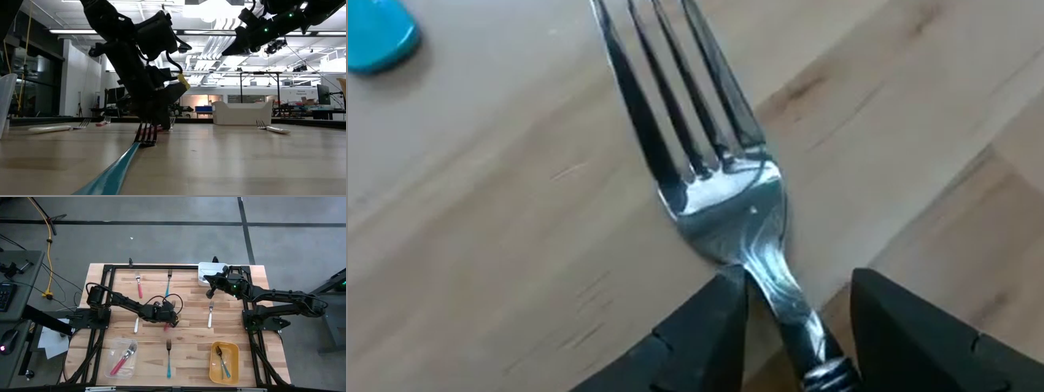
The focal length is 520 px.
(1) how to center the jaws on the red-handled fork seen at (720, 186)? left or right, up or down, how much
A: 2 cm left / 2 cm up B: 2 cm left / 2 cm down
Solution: A
